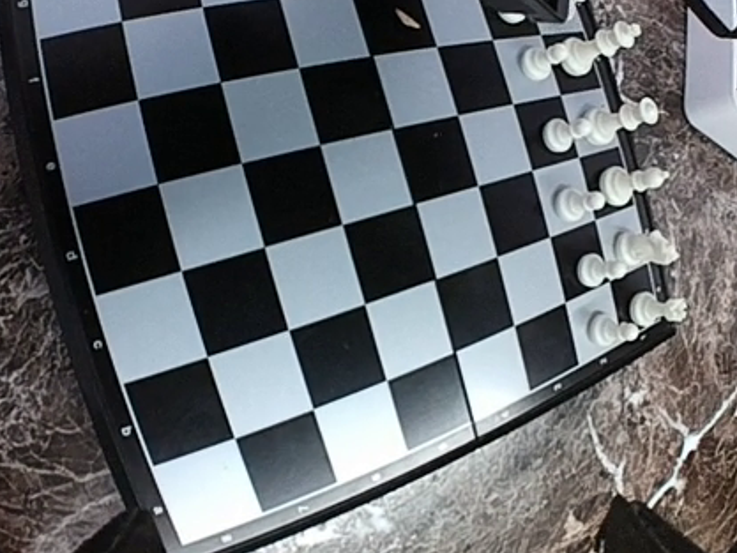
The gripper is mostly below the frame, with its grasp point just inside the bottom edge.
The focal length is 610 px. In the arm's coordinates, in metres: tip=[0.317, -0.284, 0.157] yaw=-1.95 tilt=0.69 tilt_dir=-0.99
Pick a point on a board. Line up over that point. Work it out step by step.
Board: pixel (290, 174)
Spot straight below the gripper: (230, 419)
Error right in the image ≈ 0.023 m
Error up in the image ≈ 0.090 m
Image right, in the arm's axes = (cos(yaw), sin(yaw)) = (cos(-1.95), sin(-1.95)) = (-0.370, -0.929)
Image up, in the arm's axes = (-sin(yaw), cos(yaw)) = (0.929, -0.370)
Move = error right × image right + error up × image up = 0.023 × (-0.370, -0.929) + 0.090 × (0.929, -0.370) = (0.075, -0.055) m
Target = tip + move = (0.317, -0.284) + (0.075, -0.055) = (0.392, -0.339) m
Distance to move = √(0.075² + (-0.055)²) = 0.093 m
Lined up to begin with (within 0.02 m)? 0.093 ≥ 0.02, so no
